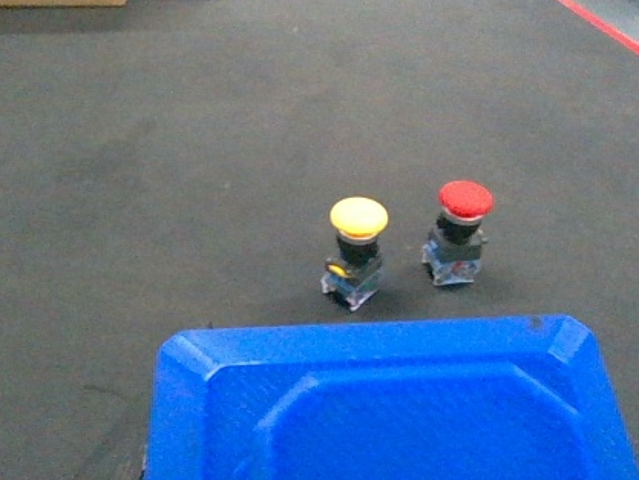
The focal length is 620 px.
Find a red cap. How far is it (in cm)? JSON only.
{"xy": [466, 201], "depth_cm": 44.3}
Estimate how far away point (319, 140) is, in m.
0.676
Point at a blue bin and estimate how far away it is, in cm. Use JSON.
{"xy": [426, 447], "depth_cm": 6.4}
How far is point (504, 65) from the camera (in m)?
0.866
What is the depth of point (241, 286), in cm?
48.1
